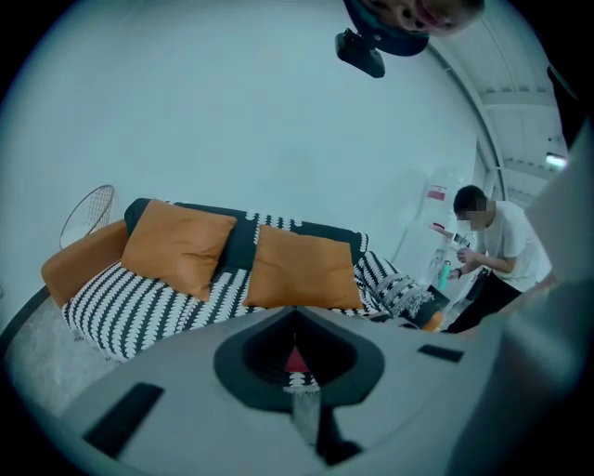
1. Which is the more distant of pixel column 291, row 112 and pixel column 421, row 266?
pixel column 421, row 266
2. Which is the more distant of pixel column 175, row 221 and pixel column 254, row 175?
pixel column 254, row 175
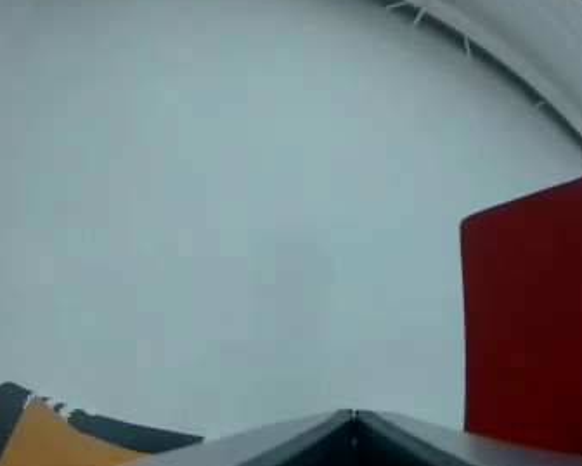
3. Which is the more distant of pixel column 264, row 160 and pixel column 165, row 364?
pixel column 264, row 160
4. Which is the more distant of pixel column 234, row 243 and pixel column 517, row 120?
pixel column 517, row 120
